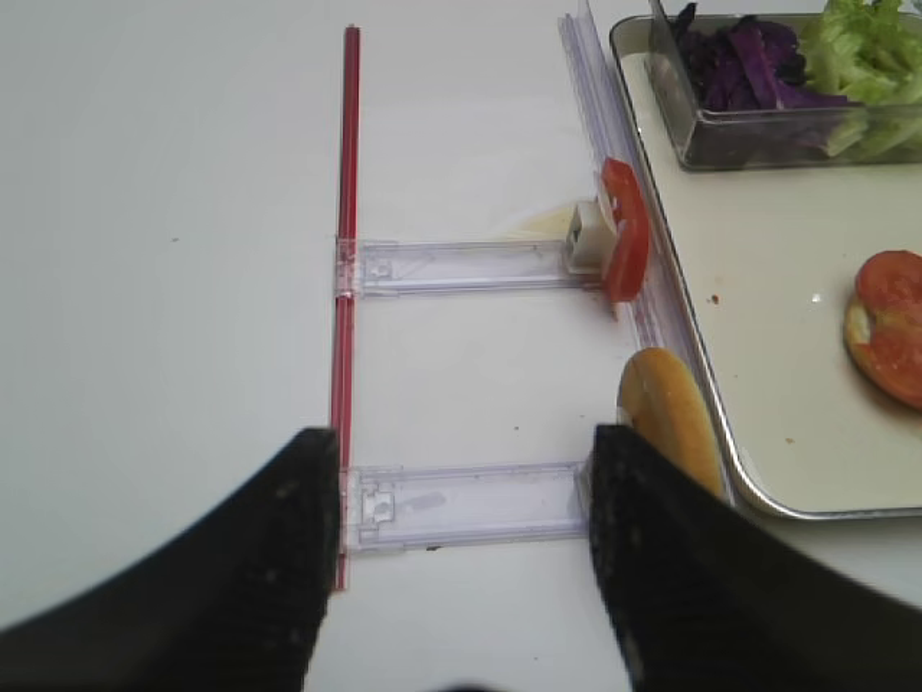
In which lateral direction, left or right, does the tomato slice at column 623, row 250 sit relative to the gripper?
From the hand's current position, the tomato slice at column 623, row 250 is to the right.
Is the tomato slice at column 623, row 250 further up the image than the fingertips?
Yes.
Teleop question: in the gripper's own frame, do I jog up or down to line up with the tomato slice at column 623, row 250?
For pointing at the tomato slice at column 623, row 250, the required vertical shift in the tool frame is down.
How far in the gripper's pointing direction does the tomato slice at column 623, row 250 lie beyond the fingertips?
The axial distance from the jaws to the tomato slice at column 623, row 250 is 0.245 meters.
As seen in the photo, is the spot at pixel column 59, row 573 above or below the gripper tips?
In the photo, the spot at pixel column 59, row 573 is below the gripper tips.
